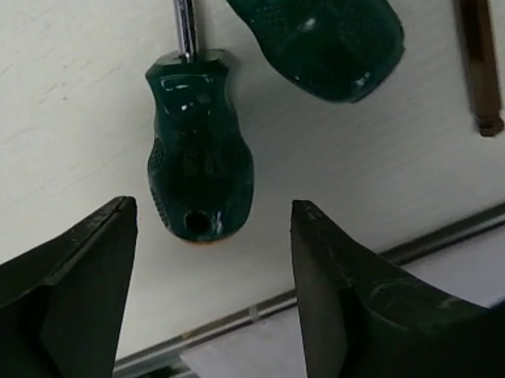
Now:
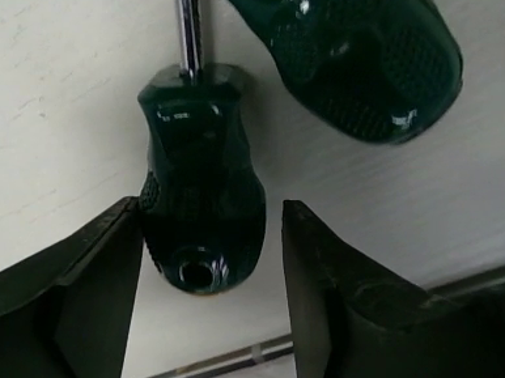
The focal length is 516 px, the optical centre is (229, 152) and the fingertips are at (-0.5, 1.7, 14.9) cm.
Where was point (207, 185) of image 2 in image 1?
[204, 144]
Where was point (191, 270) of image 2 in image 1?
[193, 218]
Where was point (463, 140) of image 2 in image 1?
[417, 105]
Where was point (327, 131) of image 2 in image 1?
[299, 94]
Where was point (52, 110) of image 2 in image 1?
[73, 94]
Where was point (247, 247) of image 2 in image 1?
[239, 202]
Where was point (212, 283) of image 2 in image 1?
[210, 232]
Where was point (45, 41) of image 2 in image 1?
[67, 34]
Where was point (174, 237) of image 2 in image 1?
[177, 188]
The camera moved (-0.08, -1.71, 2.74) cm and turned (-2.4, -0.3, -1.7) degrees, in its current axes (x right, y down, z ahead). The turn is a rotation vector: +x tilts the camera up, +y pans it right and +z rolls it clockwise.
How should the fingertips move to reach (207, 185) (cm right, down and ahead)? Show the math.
Match in image 1: (204, 144)
Lens distortion: small
With the camera's turn undone = (204, 144) rotated by (2.4, 0.3, 1.7) degrees = (207, 122)
Disparity in y = 122 - 185 = -63 px
Pixels from centre = 122 - 152 = -30 px
Depth = (focal length * move down - pixels from centre * move ahead) / disparity = (516 * (-1.71) - (-30) * 2.74) / (-63) = (-882.36 - (-82.2)) / (-63) = -800.16 / (-63) = 12.7 cm
Right of the camera = (x - centre x) * depth / focal length = (207 - 229) * 12.7 / 516 = -0.5 cm
Down from the camera = (y - centre y) * depth / focal length = (185 - 152) * 12.7 / 516 = 0.8 cm
From the fingertips = (right, down, depth) - fingertips = (-0.5, 0.8, 12.7) - (-0.5, 1.7, 14.9) = (0.0, -0.9, -2.2) cm
Between the fingers? no
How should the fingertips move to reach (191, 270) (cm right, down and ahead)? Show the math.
Match in image 1: (193, 218)
Lens distortion: small
With the camera's turn undone = (193, 218) rotated by (2.4, 0.3, 1.7) degrees = (194, 195)
Disparity in y = 195 - 270 = -75 px
Pixels from centre = 195 - 152 = 43 px
Depth = (focal length * move down - pixels from centre * move ahead) / disparity = (516 * (-1.71) - 43 * 2.74) / (-75) = (-882.36 - 117.82) / (-75) = -1000.18 / (-75) = 13.3 cm
Right of the camera = (x - centre x) * depth / focal length = (191 - 229) * 13.3 / 516 = -1.0 cm
Down from the camera = (y - centre y) * depth / focal length = (270 - 152) * 13.3 / 516 = 3.0 cm
From the fingertips = (right, down, depth) - fingertips = (-1.0, 3.0, 13.3) - (-0.5, 1.7, 14.9) = (-0.5, 1.3, -1.6) cm
Between the fingers? yes
